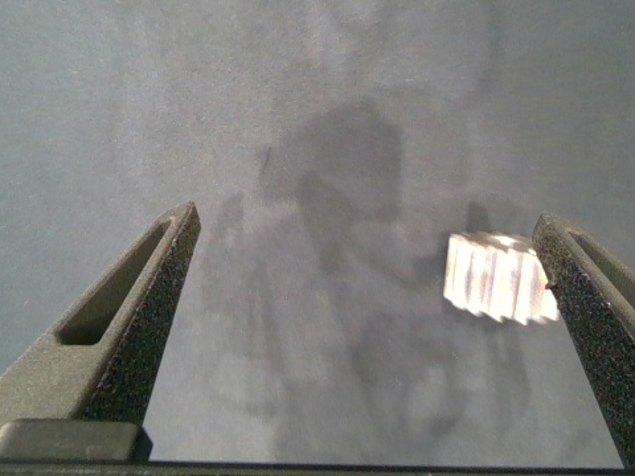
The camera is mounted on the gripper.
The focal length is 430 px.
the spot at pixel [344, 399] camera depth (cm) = 20.8
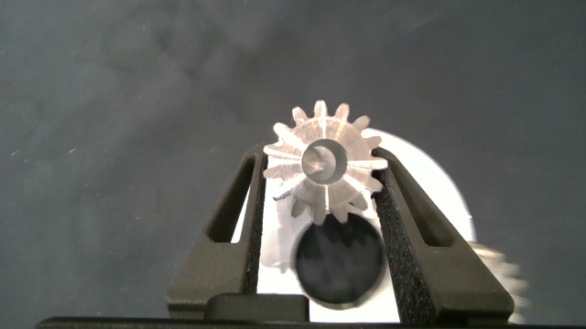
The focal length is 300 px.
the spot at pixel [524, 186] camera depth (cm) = 16.1
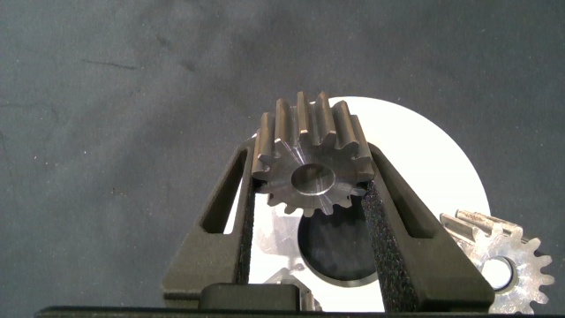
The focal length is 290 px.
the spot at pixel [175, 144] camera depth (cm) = 15.1
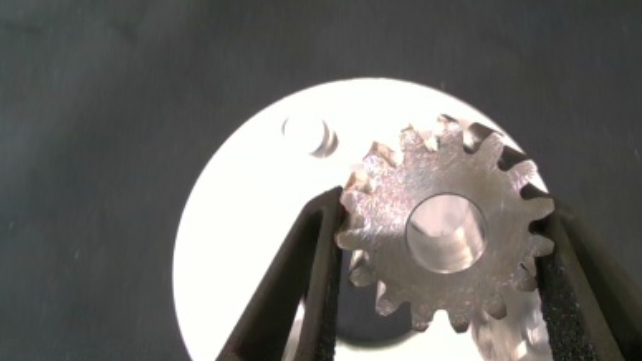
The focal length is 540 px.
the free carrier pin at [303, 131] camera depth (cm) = 18.4
